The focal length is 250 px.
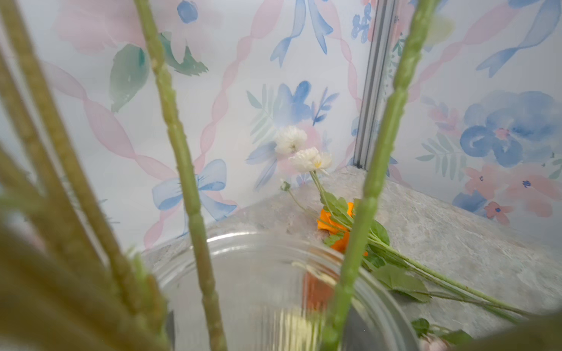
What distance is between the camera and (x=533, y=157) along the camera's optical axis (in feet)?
1.717

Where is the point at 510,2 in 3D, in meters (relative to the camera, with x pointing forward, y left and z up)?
(0.496, -0.400, 0.285)

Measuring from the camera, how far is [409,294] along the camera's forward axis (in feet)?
1.125

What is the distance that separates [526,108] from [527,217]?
7.79 inches

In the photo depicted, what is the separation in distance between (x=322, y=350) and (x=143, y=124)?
362 millimetres

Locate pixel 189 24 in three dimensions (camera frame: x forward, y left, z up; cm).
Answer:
(36.8, 13.7, 21.1)

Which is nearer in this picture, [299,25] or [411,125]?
[299,25]

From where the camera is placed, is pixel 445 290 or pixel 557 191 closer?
pixel 445 290

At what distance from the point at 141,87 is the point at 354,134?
1.847ft

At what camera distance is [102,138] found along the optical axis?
334mm

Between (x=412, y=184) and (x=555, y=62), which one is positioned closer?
(x=555, y=62)

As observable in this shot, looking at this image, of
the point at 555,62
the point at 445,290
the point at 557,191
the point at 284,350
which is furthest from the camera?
the point at 557,191

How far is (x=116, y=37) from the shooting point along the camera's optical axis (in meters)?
0.313

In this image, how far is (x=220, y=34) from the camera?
404 mm

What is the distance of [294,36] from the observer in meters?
0.503

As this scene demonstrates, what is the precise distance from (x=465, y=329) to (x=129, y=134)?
0.496 meters

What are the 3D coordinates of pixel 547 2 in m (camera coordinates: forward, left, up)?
(0.466, -0.430, 0.265)

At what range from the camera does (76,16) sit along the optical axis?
0.281m

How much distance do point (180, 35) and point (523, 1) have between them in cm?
57.9

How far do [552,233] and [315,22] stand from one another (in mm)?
585

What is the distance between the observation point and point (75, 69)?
29.4 cm

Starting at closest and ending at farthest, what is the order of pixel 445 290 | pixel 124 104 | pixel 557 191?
pixel 124 104, pixel 445 290, pixel 557 191

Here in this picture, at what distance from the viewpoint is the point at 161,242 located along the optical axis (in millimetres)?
438
